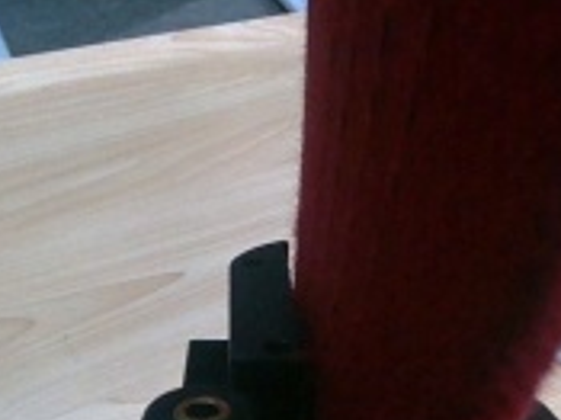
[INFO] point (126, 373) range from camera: 28.2 centimetres
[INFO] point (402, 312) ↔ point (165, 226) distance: 29.1 centimetres
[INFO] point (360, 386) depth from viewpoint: 7.3 centimetres
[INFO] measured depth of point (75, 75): 42.4 centimetres
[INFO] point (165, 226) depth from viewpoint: 34.7 centimetres
